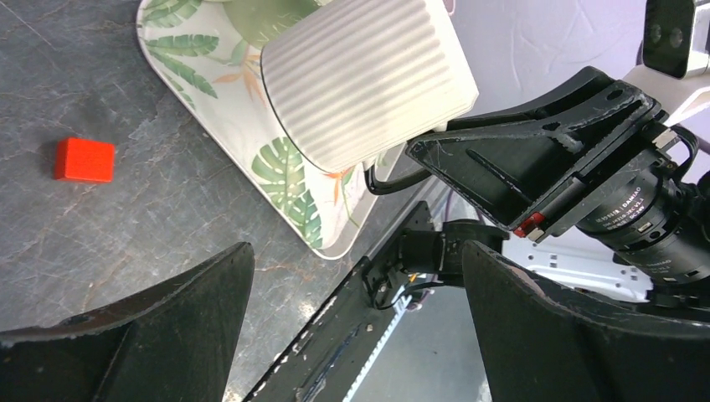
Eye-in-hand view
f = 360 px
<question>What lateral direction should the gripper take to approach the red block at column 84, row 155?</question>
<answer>left</answer>
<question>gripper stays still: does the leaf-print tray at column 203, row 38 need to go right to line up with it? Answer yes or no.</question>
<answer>Yes</answer>
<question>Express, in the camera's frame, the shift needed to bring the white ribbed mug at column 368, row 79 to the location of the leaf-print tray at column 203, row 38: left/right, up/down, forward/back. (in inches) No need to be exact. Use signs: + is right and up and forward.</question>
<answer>(-5, 3, 5)</answer>
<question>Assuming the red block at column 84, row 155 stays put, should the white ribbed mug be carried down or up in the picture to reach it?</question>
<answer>down</answer>
